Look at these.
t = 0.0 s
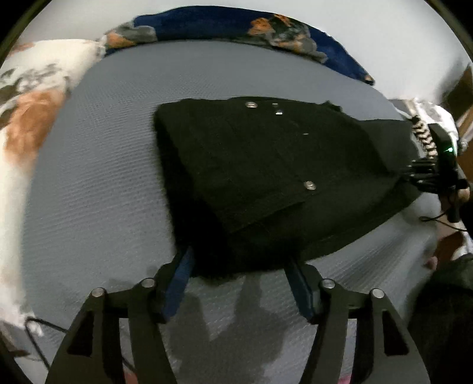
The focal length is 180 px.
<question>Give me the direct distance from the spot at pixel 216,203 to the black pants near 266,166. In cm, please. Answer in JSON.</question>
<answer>{"value_cm": 5.6}</answer>
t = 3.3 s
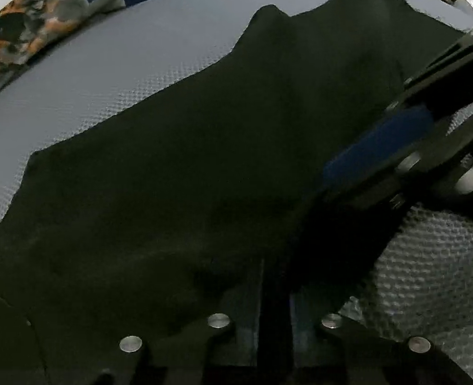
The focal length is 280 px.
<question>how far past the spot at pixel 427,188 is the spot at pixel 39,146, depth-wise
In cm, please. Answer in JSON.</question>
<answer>{"value_cm": 16.3}</answer>
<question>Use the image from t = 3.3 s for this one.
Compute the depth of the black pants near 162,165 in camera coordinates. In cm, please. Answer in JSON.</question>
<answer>{"value_cm": 18.3}</answer>
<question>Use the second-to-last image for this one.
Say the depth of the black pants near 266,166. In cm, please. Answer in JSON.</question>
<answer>{"value_cm": 15.3}</answer>
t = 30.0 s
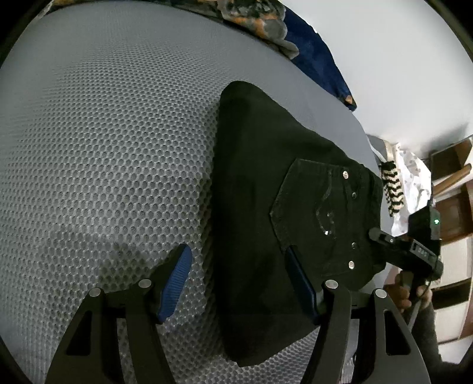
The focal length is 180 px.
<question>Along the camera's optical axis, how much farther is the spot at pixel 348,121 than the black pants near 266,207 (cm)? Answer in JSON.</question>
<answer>{"value_cm": 33.9}</answer>
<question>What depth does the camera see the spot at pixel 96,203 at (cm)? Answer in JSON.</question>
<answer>{"value_cm": 9.9}</answer>
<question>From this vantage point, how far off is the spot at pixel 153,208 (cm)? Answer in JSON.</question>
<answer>{"value_cm": 12.2}</answer>
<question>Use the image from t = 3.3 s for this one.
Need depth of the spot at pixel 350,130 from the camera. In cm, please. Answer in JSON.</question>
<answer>{"value_cm": 17.9}</answer>
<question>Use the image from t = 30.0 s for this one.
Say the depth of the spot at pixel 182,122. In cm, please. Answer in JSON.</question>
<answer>{"value_cm": 15.2}</answer>
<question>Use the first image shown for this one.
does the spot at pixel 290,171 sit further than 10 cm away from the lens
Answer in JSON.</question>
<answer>{"value": true}</answer>
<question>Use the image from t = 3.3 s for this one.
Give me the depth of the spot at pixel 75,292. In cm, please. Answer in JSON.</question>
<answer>{"value_cm": 14.3}</answer>
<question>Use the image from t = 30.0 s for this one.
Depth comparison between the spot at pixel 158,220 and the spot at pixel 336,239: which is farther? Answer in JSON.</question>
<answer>{"value": "spot at pixel 336,239"}</answer>
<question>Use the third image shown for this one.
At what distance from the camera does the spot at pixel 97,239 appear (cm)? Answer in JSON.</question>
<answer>{"value_cm": 9.4}</answer>
